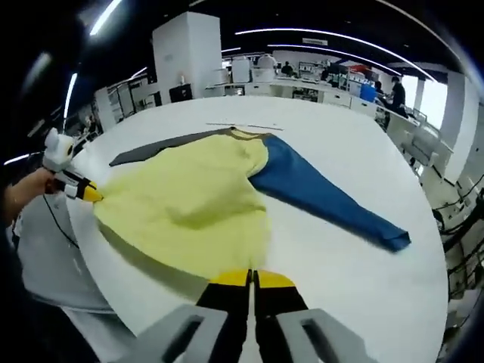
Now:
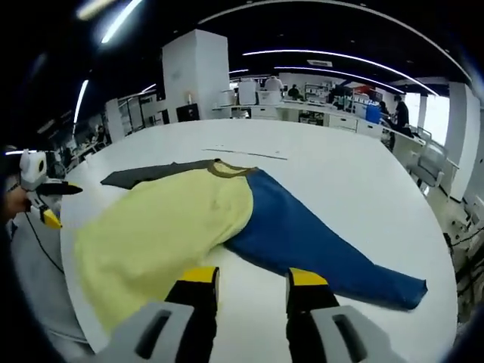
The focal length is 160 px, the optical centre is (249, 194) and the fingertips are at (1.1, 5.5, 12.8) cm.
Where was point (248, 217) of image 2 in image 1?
[266, 168]
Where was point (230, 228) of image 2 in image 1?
[253, 176]
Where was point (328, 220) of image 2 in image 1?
[327, 173]
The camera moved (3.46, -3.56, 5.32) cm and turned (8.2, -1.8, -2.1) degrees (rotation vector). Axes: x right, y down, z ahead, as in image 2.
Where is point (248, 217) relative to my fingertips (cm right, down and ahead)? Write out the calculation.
In image 1: (266, 168)
Lens distortion: small
Without the rotation = (266, 168) rotated by (-8.2, 1.8, 2.1) degrees = (271, 192)
Parallax in y = 192 - 217 = -25 px
Pixels from centre = 192 - 194 = -2 px
Depth = (focal length * move down - pixels from centre * move ahead) / parallax = (160 * (-3.56) - (-2) * 5.32) / (-25) = (-569.6 - (-10.64)) / (-25) = -558.96 / (-25) = 22.4 cm
Right of the camera = (x - centre x) * depth / focal length = (248 - 249) * 22.4 / 160 = -0.1 cm
Down from the camera = (y - centre y) * depth / focal length = (217 - 194) * 22.4 / 160 = 3.2 cm
Offset = (right, down, depth) - fingertips = (-0.1, 3.2, 22.4) - (1.1, 5.5, 12.8) = (-1.2, -2.3, 9.6) cm
If I closed now, would that point be between the fingertips? no
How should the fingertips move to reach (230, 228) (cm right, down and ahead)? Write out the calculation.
In image 1: (253, 176)
Lens distortion: small
Without the rotation = (253, 176) rotated by (-8.2, 1.8, 2.1) degrees = (258, 199)
Parallax in y = 199 - 228 = -29 px
Pixels from centre = 199 - 194 = 5 px
Depth = (focal length * move down - pixels from centre * move ahead) / parallax = (160 * (-3.56) - 5 * 5.32) / (-29) = (-569.6 - 26.6) / (-29) = -596.2 / (-29) = 20.6 cm
Right of the camera ≈ -2.6 cm
Down from the camera ≈ 4.5 cm
Offset = (right, down, depth) - fingertips = (-2.6, 4.5, 20.6) - (1.1, 5.5, 12.8) = (-3.7, -1.0, 7.8) cm
If I closed now, would that point be between the fingertips? no
